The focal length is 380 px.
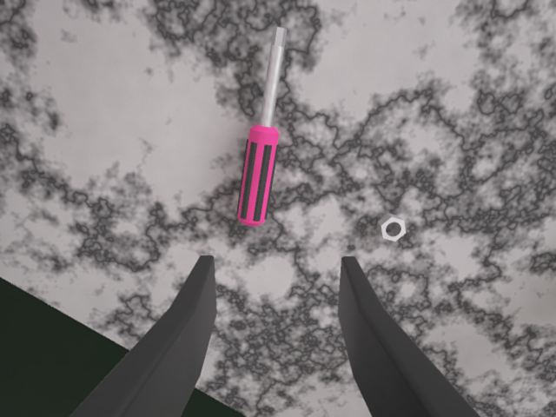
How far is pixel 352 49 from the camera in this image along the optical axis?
9.12 inches

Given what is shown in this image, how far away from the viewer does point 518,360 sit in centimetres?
30.7

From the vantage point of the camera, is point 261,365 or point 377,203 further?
point 261,365

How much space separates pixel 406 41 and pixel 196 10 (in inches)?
5.02

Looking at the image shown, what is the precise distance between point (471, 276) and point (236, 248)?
0.18 metres

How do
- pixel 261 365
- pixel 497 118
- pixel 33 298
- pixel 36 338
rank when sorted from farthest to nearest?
pixel 33 298 → pixel 36 338 → pixel 261 365 → pixel 497 118

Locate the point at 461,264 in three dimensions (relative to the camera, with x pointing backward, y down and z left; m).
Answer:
(-0.279, 0.041, -0.136)

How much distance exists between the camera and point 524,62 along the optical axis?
238mm

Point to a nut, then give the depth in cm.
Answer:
[396, 231], 26.5 cm

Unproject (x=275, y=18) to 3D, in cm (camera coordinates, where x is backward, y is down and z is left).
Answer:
(-22.5, -11.3, 0.1)

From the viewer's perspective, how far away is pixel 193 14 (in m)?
0.22

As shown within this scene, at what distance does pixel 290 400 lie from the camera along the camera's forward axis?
311mm

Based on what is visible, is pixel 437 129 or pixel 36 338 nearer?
pixel 437 129

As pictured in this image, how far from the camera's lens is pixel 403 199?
0.860ft

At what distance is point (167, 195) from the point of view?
25.5 cm

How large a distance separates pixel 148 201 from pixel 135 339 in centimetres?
11.1

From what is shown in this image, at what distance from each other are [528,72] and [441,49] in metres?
0.06

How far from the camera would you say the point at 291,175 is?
0.833 ft

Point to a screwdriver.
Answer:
[262, 145]
